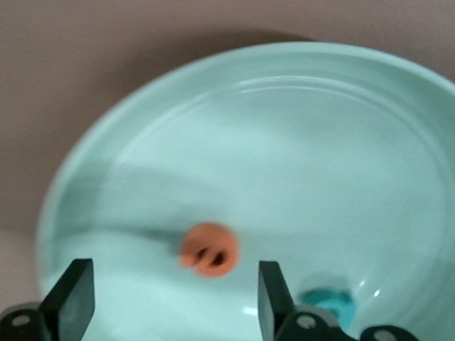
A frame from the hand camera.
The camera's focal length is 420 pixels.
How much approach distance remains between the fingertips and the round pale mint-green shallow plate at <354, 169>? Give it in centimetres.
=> 1.5cm.
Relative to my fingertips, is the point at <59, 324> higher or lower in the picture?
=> Lower.
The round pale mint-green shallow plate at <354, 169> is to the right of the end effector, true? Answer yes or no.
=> Yes.
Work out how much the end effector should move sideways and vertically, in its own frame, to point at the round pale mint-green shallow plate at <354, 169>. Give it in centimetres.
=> Right by 7.4cm, up by 4.1cm.
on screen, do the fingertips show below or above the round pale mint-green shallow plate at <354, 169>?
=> Below.
